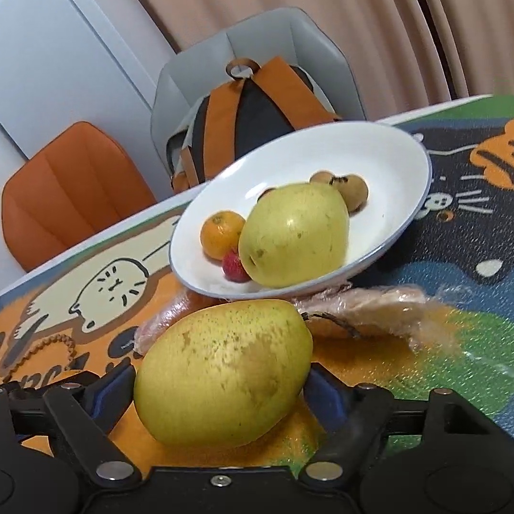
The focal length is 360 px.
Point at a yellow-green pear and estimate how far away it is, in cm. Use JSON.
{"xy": [227, 371], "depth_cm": 11.4}
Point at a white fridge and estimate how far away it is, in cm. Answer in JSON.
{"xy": [65, 48], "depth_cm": 80.6}
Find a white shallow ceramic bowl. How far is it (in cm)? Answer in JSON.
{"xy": [394, 164], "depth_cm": 23.4}
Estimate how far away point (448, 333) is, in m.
0.157
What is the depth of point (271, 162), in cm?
32.3
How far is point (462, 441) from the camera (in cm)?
5.6
